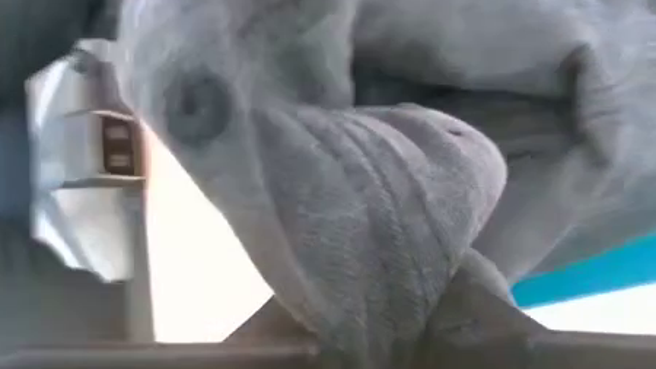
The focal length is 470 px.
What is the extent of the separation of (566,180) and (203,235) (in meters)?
0.223

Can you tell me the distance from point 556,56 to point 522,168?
46 mm

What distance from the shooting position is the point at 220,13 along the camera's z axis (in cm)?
8.3

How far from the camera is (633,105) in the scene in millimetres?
199

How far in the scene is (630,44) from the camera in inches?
7.94

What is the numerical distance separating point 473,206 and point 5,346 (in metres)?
0.722

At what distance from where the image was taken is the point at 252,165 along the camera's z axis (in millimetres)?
80

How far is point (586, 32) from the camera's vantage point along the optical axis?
186 millimetres

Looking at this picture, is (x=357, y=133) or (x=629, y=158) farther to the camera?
(x=629, y=158)

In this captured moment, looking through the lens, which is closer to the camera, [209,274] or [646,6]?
[646,6]

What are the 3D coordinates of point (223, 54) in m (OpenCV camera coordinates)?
(-0.018, -0.023, 0.082)

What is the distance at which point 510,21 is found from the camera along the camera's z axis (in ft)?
0.588

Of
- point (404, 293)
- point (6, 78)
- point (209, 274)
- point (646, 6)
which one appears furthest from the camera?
point (6, 78)

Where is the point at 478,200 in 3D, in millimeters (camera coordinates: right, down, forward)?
(28, 3, 90)

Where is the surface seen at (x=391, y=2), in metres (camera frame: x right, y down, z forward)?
(0.023, -0.067, 0.170)

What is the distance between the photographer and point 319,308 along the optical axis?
0.218ft

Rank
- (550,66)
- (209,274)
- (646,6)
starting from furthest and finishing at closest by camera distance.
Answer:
(209,274), (646,6), (550,66)

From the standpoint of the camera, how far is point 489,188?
3.74 inches

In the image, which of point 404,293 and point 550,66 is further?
point 550,66

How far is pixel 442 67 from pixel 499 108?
0.110 feet

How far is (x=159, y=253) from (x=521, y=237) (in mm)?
235

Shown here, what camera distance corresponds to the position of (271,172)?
0.081m

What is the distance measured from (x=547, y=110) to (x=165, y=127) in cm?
16.4
